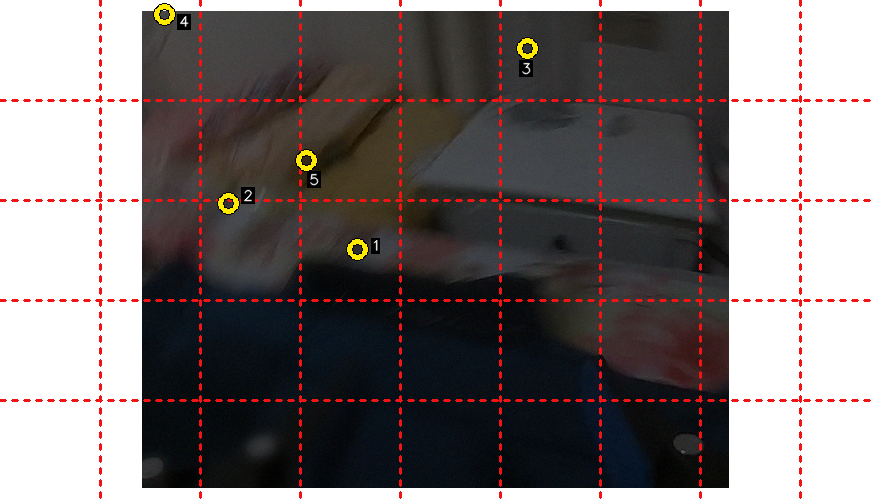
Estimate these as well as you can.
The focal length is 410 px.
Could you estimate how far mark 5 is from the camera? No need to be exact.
836 mm

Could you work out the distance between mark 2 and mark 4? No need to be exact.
1406 mm

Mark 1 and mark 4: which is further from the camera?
mark 4

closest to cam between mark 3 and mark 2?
mark 2

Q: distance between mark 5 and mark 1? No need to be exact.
529 mm

